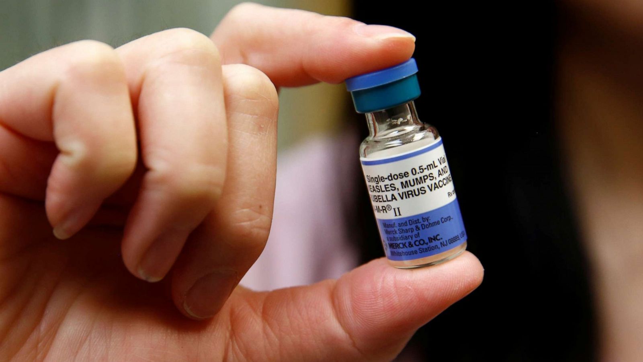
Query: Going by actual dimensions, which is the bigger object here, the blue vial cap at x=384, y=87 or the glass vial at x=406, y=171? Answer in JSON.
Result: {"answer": "glass vial"}
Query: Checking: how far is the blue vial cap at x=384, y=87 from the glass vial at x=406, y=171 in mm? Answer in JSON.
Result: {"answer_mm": 17}
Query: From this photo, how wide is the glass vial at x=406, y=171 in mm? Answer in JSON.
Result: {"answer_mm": 17}
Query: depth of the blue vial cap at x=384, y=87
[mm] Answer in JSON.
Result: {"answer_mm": 128}
